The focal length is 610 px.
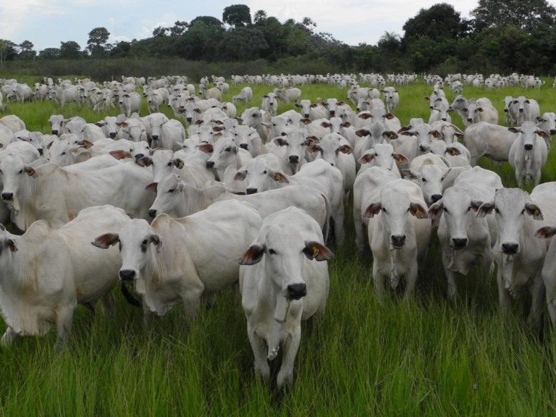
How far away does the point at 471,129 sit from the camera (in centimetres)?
1329

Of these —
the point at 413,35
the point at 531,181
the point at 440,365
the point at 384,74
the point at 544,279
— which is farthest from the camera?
the point at 413,35

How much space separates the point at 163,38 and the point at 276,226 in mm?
74485

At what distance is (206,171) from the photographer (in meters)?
9.54

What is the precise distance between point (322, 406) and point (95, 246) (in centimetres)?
242

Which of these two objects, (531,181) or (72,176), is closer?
(72,176)

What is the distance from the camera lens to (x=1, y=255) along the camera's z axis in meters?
4.98

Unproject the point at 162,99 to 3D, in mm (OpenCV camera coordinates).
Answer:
(-4716, -4461, 25351)

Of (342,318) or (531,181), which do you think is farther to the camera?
(531,181)

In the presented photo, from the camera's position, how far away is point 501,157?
12.9 m

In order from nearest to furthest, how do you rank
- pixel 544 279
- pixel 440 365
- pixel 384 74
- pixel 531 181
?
pixel 440 365, pixel 544 279, pixel 531 181, pixel 384 74

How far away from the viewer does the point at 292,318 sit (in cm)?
456

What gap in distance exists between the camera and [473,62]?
151 feet

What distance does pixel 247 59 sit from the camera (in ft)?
206

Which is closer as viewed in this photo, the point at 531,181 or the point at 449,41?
the point at 531,181

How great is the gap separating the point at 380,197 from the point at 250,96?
69.9 ft

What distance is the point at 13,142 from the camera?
11448mm

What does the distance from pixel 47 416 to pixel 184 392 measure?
0.86 metres

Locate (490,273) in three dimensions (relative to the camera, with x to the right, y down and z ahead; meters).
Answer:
(2.28, 0.70, 6.47)

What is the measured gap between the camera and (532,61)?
44.3 meters

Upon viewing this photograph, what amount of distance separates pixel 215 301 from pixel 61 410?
2.24 meters

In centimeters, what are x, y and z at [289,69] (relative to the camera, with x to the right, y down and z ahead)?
(98, -1128, 4958)

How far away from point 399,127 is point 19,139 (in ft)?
26.9
